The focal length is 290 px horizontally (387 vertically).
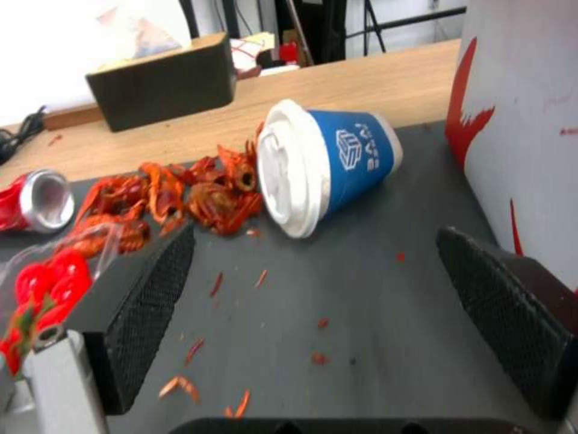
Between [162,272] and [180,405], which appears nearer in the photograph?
[162,272]

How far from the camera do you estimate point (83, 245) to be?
0.916 ft

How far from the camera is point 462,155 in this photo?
29.1cm

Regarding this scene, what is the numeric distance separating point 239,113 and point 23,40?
0.498 m

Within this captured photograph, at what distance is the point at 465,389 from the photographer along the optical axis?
172 mm

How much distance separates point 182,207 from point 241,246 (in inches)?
2.88

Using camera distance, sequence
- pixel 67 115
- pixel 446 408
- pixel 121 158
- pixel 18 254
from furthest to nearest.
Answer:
pixel 67 115 → pixel 121 158 → pixel 18 254 → pixel 446 408

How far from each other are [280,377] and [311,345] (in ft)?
0.090

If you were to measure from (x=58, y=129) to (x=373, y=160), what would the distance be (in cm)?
69.0

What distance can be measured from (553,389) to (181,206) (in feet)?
0.971

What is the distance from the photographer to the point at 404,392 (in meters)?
0.176

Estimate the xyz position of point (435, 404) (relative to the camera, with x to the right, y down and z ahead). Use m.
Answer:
(0.084, 0.081, 0.169)

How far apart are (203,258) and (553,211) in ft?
0.866

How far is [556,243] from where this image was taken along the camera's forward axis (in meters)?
0.166

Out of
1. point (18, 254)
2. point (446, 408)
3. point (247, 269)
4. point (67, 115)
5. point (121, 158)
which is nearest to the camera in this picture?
point (446, 408)

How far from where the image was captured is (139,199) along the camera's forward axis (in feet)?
1.055

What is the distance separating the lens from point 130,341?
0.079 meters

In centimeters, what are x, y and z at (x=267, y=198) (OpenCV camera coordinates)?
(-2.2, -1.5, 28.5)

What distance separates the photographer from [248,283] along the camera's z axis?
0.254 meters

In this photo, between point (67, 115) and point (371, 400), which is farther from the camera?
point (67, 115)

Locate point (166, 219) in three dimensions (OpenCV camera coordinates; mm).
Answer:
(-127, 1, 300)

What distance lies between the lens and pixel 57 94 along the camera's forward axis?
0.652 m

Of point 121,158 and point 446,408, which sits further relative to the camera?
point 121,158
